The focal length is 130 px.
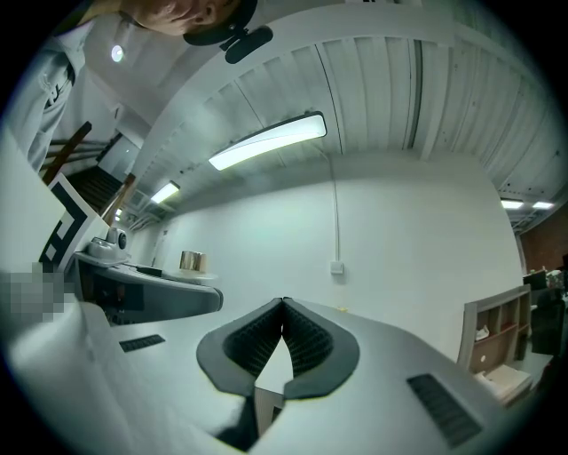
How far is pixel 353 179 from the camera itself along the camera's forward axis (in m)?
1.263

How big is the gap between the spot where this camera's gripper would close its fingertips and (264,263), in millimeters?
1198

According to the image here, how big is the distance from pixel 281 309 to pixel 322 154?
1.708 meters

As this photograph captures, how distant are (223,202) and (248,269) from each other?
48.92 inches

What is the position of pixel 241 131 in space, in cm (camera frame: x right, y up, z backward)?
(-49.6, 106.3, -131.2)

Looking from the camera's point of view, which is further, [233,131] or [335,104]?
[233,131]

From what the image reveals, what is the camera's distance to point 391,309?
692 mm

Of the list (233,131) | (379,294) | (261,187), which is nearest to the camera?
(379,294)

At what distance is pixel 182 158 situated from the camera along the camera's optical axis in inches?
66.16

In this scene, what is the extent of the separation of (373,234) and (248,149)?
4.381 feet

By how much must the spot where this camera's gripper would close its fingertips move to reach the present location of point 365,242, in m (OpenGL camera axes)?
(0.632, -0.081, -0.866)

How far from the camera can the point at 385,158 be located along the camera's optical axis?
4.008 feet

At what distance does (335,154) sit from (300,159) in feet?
1.474

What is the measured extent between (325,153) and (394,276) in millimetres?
1480

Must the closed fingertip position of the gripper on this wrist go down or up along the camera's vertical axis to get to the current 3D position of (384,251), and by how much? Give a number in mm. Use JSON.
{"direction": "down", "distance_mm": 150}

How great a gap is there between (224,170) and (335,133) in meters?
1.625

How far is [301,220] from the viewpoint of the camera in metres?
1.290

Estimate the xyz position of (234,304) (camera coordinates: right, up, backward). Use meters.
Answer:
(-0.504, -0.784, -1.182)

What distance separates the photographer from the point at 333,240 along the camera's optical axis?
3.557 feet

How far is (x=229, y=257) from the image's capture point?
4.801 feet

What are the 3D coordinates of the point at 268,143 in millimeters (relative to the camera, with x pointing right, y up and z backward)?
(-154, 728, -1096)

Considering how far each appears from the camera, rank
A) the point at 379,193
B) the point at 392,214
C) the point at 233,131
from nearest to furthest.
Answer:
the point at 392,214 → the point at 379,193 → the point at 233,131

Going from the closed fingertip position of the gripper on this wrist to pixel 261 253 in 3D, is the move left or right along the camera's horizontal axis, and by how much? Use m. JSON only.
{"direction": "left", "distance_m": 0.234}

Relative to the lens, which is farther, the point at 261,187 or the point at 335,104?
the point at 261,187

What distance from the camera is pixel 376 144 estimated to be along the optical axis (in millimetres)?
1266

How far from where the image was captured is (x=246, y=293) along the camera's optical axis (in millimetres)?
1185
